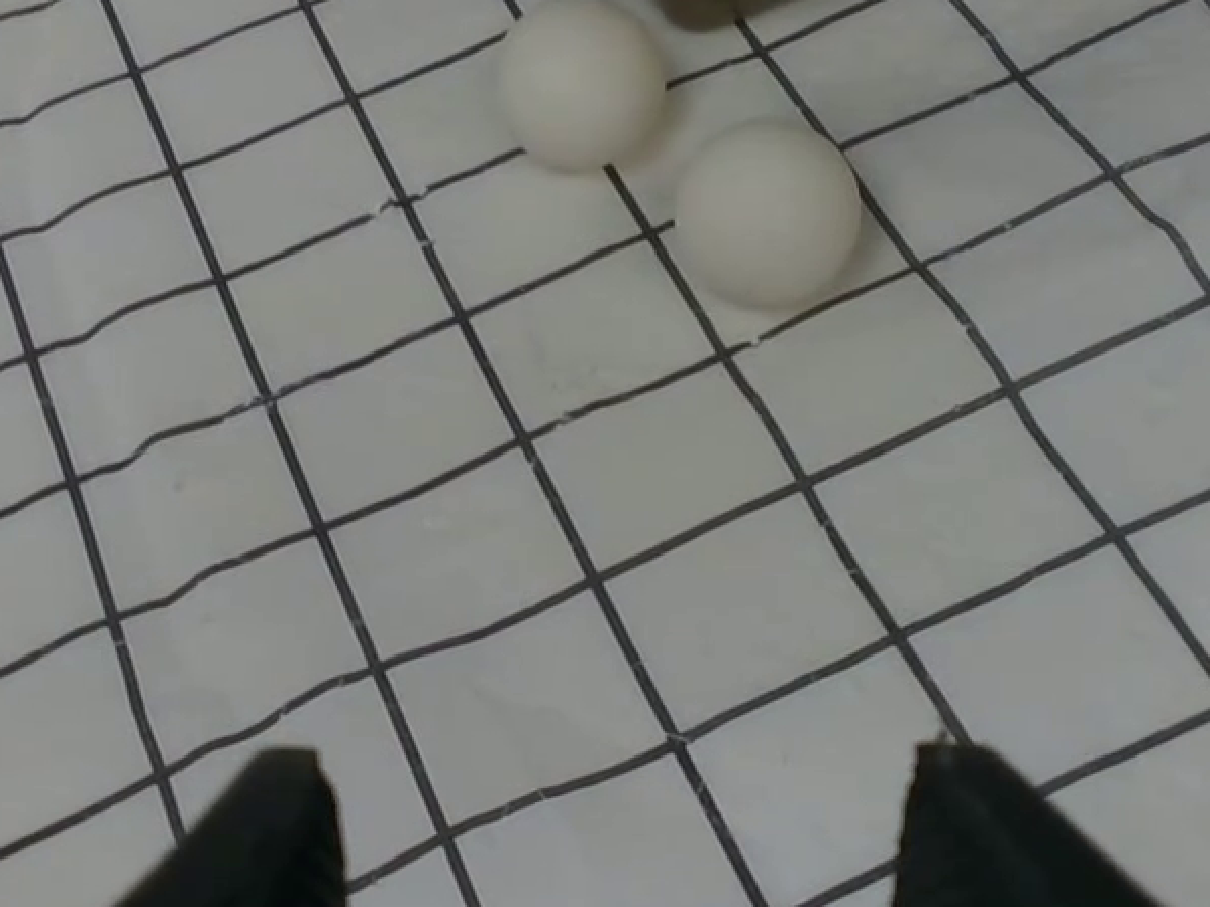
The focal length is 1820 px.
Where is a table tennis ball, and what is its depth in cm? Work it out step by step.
Pixel: (580, 67)
Edge pixels: (555, 0), (609, 162)
Size in pixels = sqrt((609 - 555)^2 + (162 - 0)^2) = 171 px
True size: about 3.9 cm
Distance from the camera = focal length * true size / size in pixels = 1820 * 3.9 / 171 = 41.5 cm
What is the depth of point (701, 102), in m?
0.444
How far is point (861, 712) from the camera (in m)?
0.352
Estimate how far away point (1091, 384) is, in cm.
38.3
